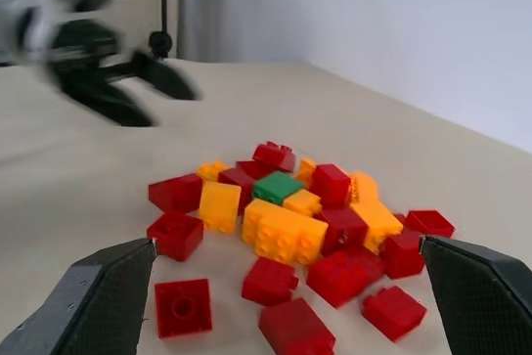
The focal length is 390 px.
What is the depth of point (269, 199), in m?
0.327
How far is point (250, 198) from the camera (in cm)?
34.3
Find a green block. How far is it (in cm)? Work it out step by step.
Position in the image: (276, 187)
Edges: (257, 181), (293, 192)
Span in the image = sqrt((293 - 257)^2 + (192 - 181)^2) = 38 px
Actual span: about 3.3 cm
Distance from the camera = focal length * actual span / span in the image = 390 * 3.3 / 38 = 33.9 cm
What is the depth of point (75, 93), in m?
0.289
